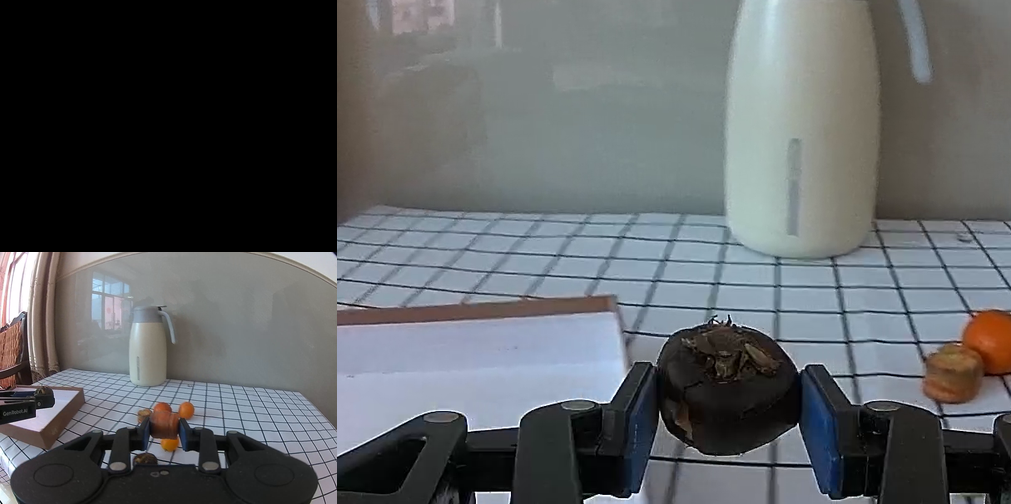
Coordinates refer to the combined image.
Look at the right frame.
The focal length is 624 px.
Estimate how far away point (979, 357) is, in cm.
34.1
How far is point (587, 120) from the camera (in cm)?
62.2
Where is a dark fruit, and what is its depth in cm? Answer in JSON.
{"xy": [726, 390], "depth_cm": 14.0}
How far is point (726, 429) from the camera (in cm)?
13.9
